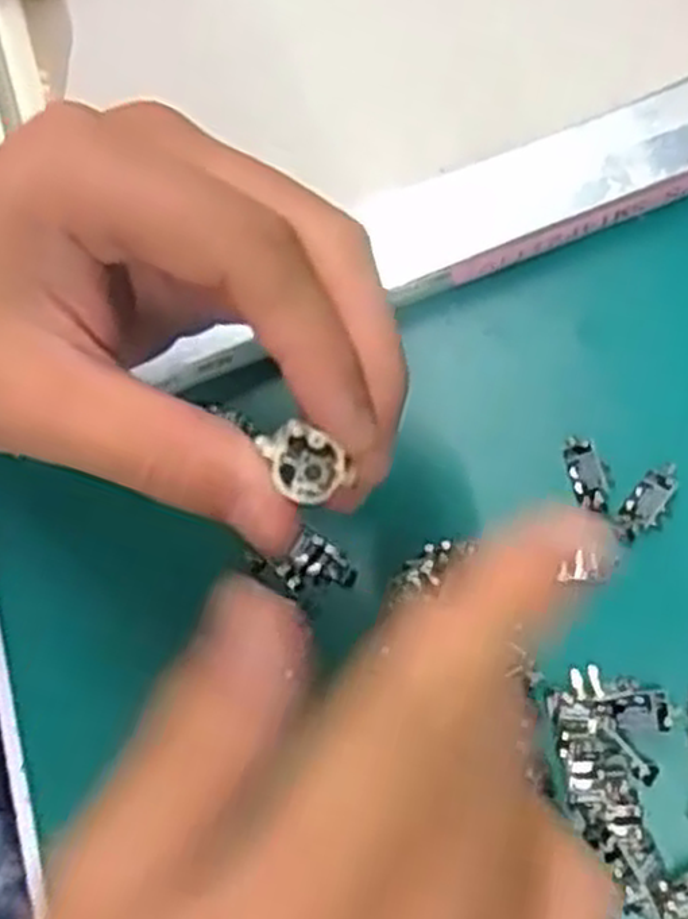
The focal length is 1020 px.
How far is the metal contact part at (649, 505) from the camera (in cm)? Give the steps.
Endpoints: (675, 470), (620, 541)
Physical span: about 2.7 cm
Apparent span = sqrt((675 - 620)^2 + (541 - 470)^2) = 90 px
Depth = focal length * physical span / apparent span = 1020 * 2.7 / 90 = 30.6 cm
